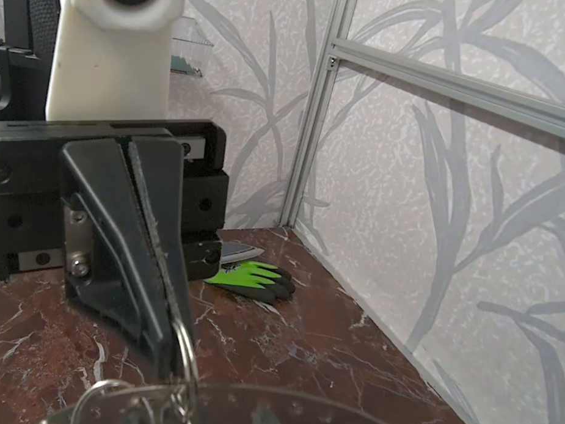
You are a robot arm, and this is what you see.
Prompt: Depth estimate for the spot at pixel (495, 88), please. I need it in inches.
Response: 23.7 in

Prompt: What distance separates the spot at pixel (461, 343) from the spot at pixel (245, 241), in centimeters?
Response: 41.1 cm

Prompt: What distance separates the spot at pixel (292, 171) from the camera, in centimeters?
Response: 99.8 cm

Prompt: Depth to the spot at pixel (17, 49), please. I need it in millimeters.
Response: 208 mm

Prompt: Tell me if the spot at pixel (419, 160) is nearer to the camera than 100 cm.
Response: yes

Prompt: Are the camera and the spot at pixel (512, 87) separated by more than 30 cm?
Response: yes

